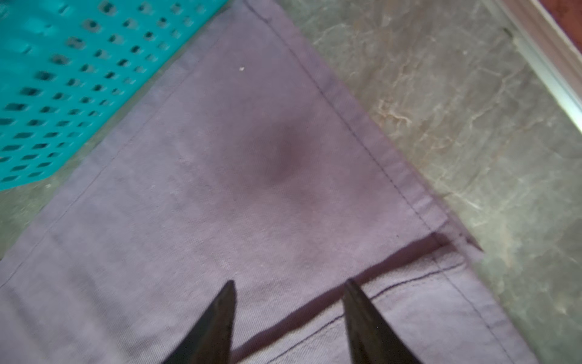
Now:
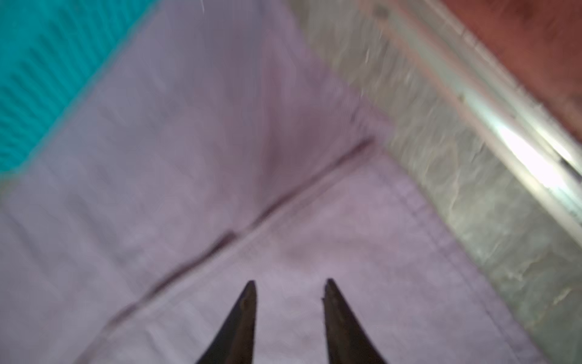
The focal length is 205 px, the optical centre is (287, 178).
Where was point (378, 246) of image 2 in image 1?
[489, 316]
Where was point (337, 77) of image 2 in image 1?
[460, 108]
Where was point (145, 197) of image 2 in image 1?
[202, 222]
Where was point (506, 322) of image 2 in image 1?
out of view
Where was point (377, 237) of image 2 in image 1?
[489, 305]
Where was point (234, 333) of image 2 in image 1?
on the gripper
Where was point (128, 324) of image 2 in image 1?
out of view
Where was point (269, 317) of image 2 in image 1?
out of view
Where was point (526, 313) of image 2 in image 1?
out of view
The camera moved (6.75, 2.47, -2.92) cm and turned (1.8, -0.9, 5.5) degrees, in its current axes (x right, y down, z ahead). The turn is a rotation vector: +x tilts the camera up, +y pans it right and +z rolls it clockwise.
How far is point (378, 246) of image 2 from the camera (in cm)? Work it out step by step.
Match in image 1: (489, 316)
Lens distortion: small, but non-square pixels can throw off triangulation
Depth ≈ 15.2 cm
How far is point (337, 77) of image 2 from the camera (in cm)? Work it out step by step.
Match in image 1: (460, 108)
Lens distortion: small, but non-square pixels can throw off triangulation
Depth ≈ 15.6 cm
